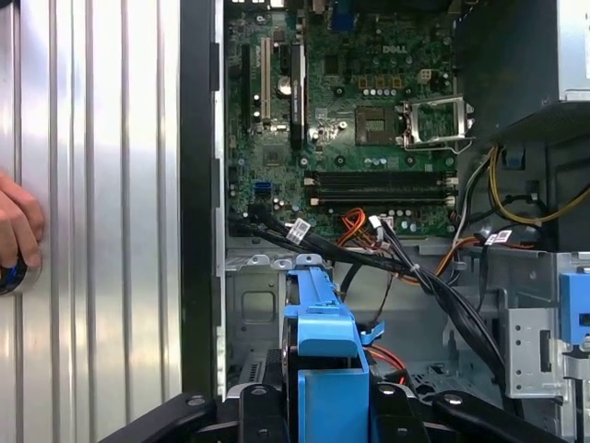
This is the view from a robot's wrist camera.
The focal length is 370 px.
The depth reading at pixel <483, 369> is 35.0 cm.
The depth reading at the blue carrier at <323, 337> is 11.5 cm.
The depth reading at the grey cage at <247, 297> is 40.0 cm.
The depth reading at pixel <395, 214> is 38.7 cm.
